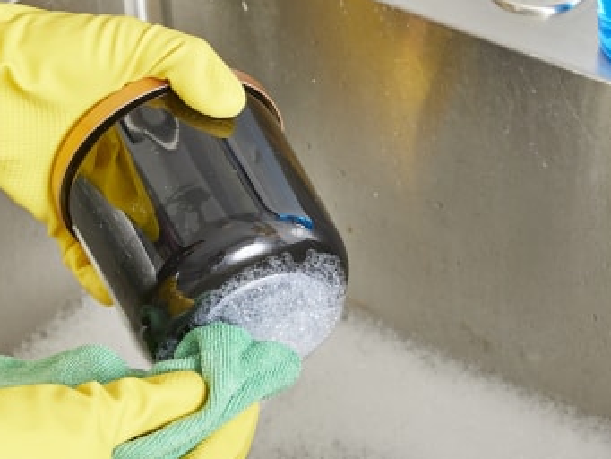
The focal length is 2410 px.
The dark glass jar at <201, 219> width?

112 millimetres.

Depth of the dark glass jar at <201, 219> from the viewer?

1027 millimetres.

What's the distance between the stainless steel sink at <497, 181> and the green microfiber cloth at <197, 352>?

229 millimetres.

